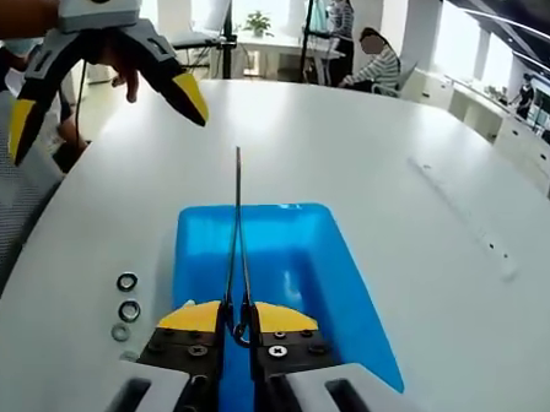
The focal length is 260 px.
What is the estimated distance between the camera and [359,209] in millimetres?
309

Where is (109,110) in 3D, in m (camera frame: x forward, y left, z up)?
(2.250, 1.763, 1.017)

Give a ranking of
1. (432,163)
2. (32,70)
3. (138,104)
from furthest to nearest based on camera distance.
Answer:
(138,104), (432,163), (32,70)

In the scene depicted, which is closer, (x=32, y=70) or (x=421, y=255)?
(x=32, y=70)

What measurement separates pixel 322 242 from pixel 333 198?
11.6 centimetres

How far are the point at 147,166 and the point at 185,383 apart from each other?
1.055 feet

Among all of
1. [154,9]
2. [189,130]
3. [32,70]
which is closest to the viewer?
[32,70]

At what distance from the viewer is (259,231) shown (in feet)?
0.71

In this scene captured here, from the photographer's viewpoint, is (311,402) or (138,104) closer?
(311,402)

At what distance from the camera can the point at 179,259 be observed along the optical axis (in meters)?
0.16

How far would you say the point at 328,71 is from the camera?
2.13 meters

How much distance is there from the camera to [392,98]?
832mm

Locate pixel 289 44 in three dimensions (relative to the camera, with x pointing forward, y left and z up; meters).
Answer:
(2.006, -0.168, 1.435)

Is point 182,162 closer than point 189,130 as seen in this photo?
Yes

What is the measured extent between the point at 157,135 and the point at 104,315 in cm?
31.5

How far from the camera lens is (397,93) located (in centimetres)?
197.5

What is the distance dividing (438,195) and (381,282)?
0.23 metres

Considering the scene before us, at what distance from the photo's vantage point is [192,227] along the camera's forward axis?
0.641ft

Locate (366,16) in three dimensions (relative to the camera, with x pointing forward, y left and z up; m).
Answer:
(3.251, -1.639, 3.045)

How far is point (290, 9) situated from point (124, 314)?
13.908ft

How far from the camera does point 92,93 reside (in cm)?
269.8

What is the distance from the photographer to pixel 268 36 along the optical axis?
2702mm

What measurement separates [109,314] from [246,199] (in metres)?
0.19
